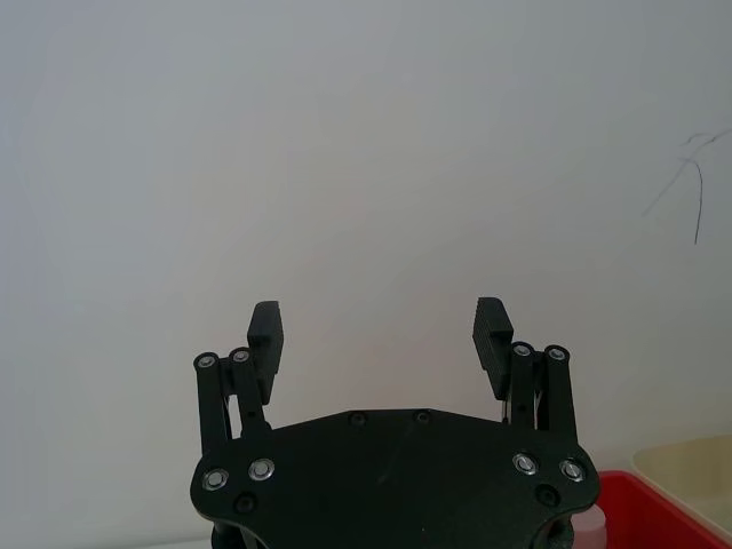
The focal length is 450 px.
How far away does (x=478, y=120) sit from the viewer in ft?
1.628

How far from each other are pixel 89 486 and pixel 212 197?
1.121ft

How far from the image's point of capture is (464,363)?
21.76 inches

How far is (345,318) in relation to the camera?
0.529 metres

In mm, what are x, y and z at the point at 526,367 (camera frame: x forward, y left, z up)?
(148, -52, -33)

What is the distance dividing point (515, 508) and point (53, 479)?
22.08 inches

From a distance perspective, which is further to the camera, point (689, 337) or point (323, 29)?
point (689, 337)

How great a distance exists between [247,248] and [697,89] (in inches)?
21.98

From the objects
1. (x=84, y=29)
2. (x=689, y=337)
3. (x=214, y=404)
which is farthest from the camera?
(x=689, y=337)

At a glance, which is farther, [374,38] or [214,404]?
[374,38]

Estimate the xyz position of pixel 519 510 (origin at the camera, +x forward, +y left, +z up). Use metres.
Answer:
(0.094, -0.032, -0.051)

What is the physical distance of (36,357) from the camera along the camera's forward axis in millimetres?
478

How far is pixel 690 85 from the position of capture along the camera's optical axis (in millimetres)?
528

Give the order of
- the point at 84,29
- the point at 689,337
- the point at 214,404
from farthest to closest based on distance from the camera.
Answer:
the point at 689,337 > the point at 84,29 > the point at 214,404

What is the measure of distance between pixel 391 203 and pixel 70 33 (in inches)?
13.82

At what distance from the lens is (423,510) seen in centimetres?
9.5

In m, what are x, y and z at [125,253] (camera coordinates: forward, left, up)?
(0.481, 0.260, 0.015)

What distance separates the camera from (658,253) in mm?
556

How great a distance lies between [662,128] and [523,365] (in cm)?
52.6

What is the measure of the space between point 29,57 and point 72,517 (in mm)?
471

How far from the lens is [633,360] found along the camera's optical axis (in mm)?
582

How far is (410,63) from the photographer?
18.61 inches

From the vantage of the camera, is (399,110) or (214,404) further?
(399,110)
